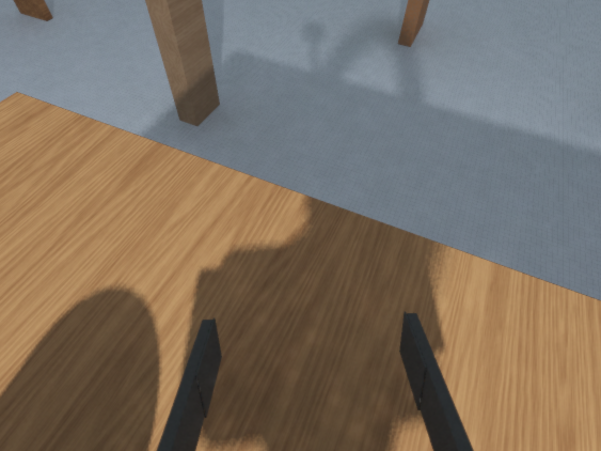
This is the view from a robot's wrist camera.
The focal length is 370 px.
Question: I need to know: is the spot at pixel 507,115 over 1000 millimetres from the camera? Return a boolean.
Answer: true

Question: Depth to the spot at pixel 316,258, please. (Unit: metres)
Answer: about 0.176 metres

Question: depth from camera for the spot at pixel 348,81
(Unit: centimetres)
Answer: about 190.7 centimetres

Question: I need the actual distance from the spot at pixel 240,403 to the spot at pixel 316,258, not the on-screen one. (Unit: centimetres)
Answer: about 7.0 centimetres

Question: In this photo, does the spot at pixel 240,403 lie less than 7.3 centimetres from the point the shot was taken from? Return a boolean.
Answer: false

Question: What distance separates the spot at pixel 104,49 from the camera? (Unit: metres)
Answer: about 2.020 metres

